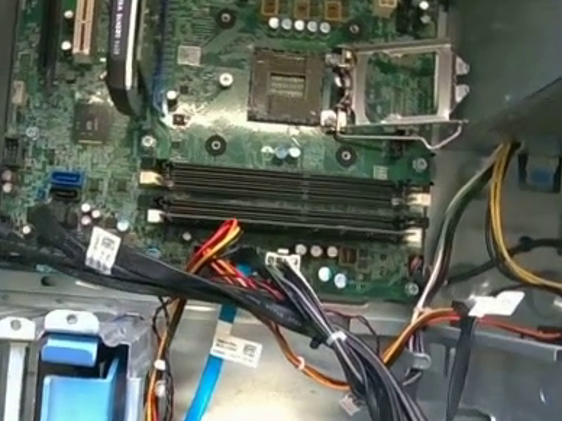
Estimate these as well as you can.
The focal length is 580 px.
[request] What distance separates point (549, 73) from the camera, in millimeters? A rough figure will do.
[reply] 254
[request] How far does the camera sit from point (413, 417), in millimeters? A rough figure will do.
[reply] 246
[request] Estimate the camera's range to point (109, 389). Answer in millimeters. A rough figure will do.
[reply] 176
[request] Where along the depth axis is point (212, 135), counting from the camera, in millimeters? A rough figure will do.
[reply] 331
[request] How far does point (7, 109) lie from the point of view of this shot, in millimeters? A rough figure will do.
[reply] 315
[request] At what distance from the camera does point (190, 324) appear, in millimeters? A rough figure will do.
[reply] 328
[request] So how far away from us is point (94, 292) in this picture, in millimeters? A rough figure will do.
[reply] 319
